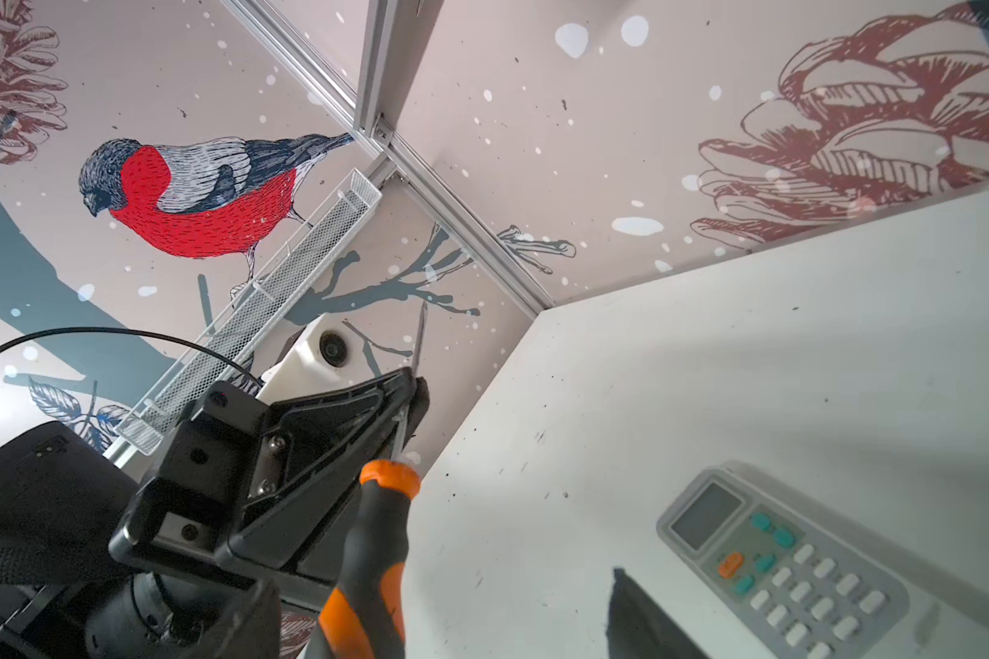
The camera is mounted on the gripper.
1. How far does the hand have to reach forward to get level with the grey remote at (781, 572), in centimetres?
6.1 centimetres
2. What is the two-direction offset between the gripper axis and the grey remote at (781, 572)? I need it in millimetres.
right by 152 millimetres, down by 74 millimetres
